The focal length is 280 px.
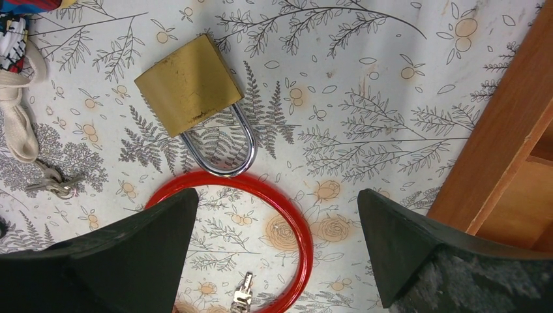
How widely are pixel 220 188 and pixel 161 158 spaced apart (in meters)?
0.057

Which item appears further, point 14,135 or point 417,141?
point 14,135

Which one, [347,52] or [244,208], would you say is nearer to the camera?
[347,52]

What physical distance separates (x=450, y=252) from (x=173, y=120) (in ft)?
0.628

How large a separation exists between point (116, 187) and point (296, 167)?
0.557ft

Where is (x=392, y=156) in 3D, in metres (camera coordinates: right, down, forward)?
(0.087, -0.003, 0.216)

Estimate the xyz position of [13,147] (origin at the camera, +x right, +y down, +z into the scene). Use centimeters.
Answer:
(-22.3, -1.0, 23.4)

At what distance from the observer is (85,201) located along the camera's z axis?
0.272 meters

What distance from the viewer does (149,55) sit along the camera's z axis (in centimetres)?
21.0

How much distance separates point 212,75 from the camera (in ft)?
0.641

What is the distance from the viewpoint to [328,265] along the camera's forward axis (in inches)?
10.38

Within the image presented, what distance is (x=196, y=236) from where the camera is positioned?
27.1 cm

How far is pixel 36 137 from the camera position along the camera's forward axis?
25.2cm

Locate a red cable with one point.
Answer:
[287, 215]

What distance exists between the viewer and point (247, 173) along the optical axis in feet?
0.781

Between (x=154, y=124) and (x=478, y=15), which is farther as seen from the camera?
(x=154, y=124)

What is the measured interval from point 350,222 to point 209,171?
4.97 inches

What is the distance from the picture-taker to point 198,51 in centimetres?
19.1
